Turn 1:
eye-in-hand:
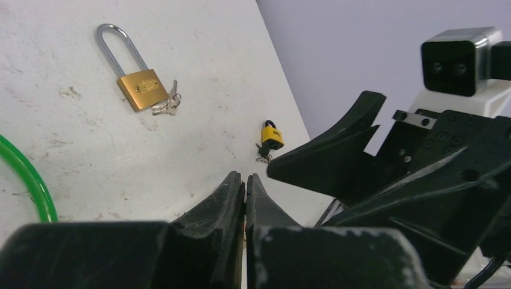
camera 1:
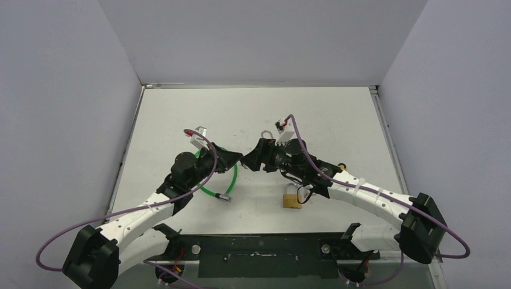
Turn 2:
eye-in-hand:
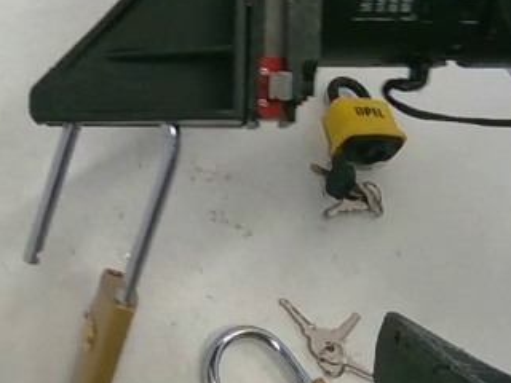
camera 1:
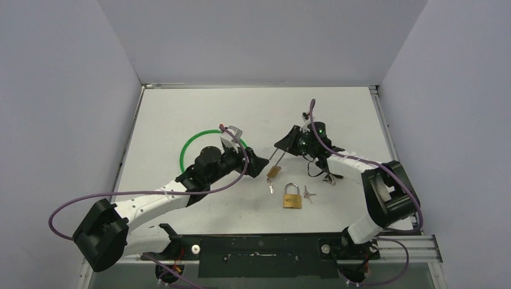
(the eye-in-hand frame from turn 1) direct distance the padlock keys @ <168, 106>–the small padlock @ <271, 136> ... 231 mm
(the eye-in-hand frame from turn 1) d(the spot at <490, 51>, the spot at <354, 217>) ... 145 mm
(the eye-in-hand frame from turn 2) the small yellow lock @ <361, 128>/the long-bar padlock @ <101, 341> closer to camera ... the long-bar padlock
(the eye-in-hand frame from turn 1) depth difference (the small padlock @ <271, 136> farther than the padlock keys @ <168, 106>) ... 163 mm
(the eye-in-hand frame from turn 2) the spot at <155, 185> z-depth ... 385 mm
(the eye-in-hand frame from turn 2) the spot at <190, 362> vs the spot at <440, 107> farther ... the spot at <440, 107>
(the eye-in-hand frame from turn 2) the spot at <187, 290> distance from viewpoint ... 367 mm
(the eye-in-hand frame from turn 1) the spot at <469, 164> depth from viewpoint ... 136 mm
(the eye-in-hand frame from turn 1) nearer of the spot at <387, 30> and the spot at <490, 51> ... the spot at <490, 51>
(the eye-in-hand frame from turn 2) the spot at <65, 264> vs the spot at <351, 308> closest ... the spot at <65, 264>
